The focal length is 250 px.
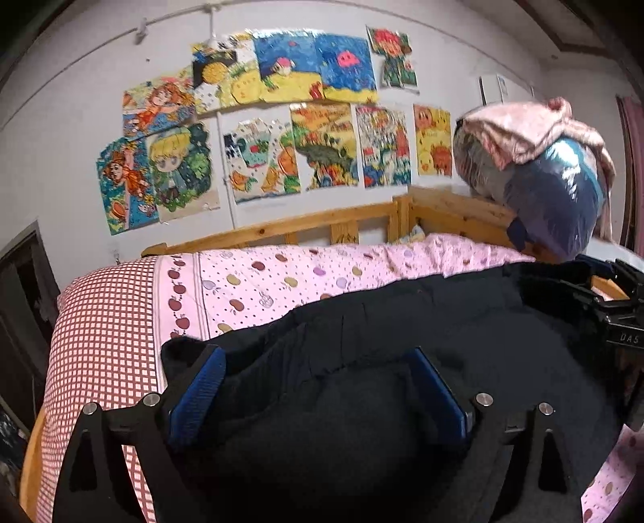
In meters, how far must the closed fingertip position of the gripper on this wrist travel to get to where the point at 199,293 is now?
0.241

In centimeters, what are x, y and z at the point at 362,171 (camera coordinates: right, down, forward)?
(19.0, -46.5, 98.1)

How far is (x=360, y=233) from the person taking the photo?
105.4 cm

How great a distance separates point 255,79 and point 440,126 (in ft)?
3.005

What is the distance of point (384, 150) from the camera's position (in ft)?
3.169

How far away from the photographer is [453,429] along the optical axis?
6.2 centimetres

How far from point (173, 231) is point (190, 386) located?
95.4 cm

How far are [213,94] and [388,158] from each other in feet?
2.580

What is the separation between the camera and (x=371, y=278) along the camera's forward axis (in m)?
0.418

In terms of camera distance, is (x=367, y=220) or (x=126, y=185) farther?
(x=367, y=220)

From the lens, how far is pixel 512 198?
0.458 meters

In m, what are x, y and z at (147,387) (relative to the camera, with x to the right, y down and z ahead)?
(-0.181, 0.112, 0.199)

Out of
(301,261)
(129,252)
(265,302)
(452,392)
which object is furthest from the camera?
(129,252)

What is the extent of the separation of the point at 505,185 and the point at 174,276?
0.738 meters

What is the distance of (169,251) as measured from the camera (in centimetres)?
81.8

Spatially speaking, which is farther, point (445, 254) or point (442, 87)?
point (442, 87)

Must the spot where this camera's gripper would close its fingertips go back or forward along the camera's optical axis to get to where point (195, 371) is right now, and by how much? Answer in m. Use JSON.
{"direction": "back", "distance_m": 0.048}

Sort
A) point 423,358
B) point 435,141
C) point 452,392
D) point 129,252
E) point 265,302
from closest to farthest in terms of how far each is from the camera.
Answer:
point 452,392
point 423,358
point 265,302
point 129,252
point 435,141

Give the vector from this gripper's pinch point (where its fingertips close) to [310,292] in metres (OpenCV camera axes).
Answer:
(-0.012, -0.017, 0.239)

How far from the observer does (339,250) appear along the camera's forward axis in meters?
0.453

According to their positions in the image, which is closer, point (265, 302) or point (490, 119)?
point (265, 302)

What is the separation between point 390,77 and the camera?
815mm

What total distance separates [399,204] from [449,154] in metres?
0.491

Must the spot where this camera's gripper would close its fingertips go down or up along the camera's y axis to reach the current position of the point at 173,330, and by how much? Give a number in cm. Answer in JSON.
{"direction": "down", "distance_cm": 2.6}

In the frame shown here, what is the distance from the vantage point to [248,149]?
0.812 meters

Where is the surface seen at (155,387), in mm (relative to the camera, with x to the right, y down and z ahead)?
(-172, 113, 203)

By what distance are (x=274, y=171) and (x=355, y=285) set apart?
2.235 ft
